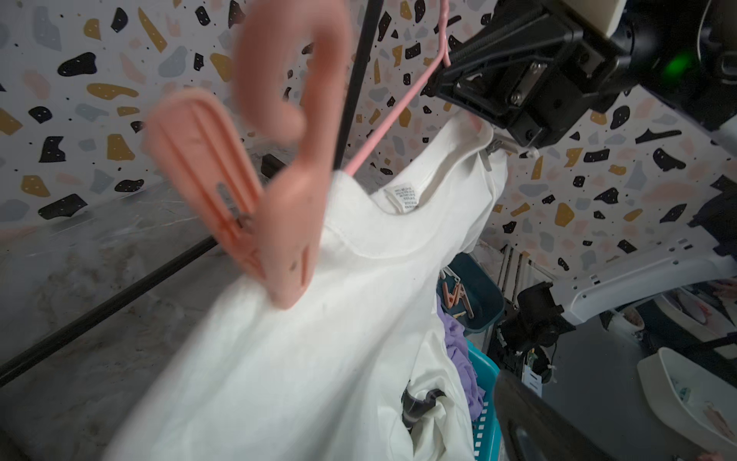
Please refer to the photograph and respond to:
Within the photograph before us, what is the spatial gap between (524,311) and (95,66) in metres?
0.794

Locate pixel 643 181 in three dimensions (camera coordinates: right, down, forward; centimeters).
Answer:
(62.2, -12.2, 57.4)

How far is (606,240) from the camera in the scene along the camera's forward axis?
2.184 ft

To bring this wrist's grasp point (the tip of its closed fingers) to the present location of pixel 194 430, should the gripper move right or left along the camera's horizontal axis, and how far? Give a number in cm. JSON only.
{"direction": "left", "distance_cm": 4.6}

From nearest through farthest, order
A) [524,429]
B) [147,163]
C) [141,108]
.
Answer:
[524,429] < [141,108] < [147,163]

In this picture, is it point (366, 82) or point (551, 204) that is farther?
point (366, 82)

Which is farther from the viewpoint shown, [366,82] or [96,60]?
[366,82]

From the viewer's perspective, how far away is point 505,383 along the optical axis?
8.7cm

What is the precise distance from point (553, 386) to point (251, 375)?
0.661m

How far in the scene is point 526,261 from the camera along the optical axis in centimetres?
77.6

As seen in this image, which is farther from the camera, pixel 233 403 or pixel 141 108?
pixel 141 108

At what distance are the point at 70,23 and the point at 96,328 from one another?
381 millimetres

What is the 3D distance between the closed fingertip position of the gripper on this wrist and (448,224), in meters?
0.130

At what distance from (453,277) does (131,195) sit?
70.1cm

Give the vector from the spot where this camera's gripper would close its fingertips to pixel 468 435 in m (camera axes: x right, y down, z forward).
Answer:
(0.109, 0.140, 0.174)

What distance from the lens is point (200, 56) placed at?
0.501 metres

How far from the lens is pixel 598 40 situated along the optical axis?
0.523 feet

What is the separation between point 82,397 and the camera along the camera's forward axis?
312mm

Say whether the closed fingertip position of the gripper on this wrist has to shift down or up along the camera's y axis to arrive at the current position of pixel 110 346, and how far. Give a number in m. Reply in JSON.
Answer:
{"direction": "down", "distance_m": 0.084}

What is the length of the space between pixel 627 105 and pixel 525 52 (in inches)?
23.30

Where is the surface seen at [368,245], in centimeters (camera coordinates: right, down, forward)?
(0.2, 0.2, 11.7)

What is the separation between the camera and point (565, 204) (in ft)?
2.188

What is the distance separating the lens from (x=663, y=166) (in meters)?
0.548

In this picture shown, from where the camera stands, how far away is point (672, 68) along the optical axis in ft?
0.639

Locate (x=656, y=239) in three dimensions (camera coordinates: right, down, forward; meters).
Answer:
(0.699, -0.004, 0.616)

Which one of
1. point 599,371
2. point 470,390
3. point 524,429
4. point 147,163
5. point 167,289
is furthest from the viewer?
point 599,371

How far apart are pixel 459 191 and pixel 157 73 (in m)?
0.560
